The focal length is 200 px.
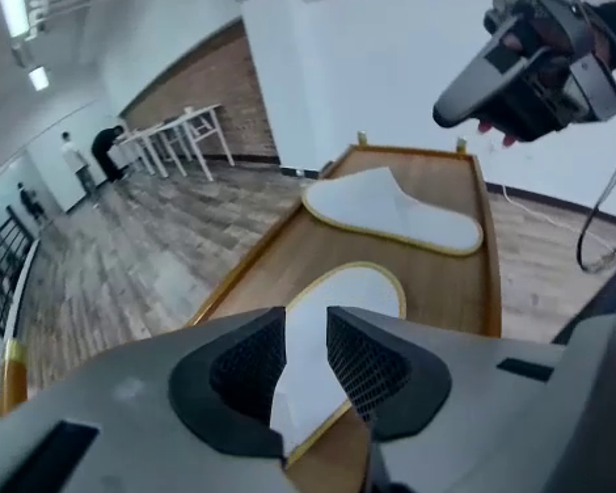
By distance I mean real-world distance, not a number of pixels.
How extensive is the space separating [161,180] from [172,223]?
60.55 inches

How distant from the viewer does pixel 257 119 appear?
167.3cm

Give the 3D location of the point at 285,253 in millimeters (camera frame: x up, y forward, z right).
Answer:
(-10, 268, -31)

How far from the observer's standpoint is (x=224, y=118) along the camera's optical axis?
6.072 feet

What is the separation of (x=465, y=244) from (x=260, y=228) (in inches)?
49.16

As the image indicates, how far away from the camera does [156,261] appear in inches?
52.24

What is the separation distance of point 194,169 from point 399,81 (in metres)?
2.674

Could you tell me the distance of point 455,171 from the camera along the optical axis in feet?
1.002

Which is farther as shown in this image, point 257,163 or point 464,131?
point 257,163

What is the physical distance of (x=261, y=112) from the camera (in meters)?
1.586

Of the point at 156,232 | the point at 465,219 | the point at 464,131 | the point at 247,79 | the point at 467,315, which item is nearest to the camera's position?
the point at 467,315

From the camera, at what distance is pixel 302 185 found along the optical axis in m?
1.585

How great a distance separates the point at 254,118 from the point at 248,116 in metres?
0.092

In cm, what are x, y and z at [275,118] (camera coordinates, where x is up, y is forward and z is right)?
(100.1, 135.0, -25.7)

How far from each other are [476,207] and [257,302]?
332 mm

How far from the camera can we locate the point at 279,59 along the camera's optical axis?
964 millimetres

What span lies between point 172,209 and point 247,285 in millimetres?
2105

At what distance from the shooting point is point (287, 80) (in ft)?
3.489

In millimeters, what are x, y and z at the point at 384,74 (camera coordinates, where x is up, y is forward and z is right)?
(1055, 908, 490)

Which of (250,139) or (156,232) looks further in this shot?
(250,139)

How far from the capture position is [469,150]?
0.988m

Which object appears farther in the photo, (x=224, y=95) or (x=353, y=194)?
(x=224, y=95)

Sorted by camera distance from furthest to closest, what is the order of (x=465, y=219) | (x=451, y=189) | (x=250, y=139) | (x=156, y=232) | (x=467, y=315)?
(x=250, y=139) > (x=156, y=232) > (x=451, y=189) > (x=465, y=219) > (x=467, y=315)
